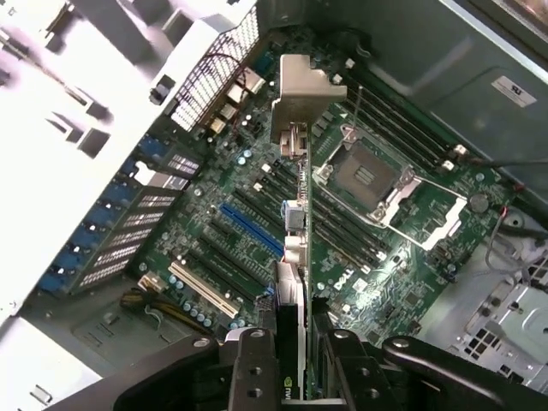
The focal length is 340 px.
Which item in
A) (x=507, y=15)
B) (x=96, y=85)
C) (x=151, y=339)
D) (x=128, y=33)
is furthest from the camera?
(x=96, y=85)

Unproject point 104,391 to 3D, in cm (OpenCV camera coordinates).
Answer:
(-3.9, 4.2, 7.7)

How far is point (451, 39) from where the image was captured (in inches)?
9.61

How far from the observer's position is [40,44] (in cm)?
36.2

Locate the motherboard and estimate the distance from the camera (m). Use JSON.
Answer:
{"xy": [215, 258], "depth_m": 0.360}

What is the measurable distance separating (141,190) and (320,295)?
0.694ft

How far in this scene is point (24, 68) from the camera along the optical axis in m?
0.370

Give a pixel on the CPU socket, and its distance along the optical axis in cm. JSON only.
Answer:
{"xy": [368, 175], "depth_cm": 35.5}

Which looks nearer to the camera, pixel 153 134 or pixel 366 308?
pixel 153 134

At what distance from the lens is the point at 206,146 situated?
355mm

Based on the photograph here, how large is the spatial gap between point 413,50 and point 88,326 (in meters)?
0.345

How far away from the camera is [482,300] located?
372 mm

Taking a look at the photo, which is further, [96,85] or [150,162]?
[96,85]

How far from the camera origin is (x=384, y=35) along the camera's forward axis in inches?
11.56

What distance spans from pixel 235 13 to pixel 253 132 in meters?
0.138

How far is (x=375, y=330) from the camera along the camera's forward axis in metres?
0.359

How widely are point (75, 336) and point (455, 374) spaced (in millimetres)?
245

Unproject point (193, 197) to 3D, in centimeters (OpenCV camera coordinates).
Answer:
(-8.5, -1.3, 36.0)

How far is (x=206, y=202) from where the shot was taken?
36.0 centimetres
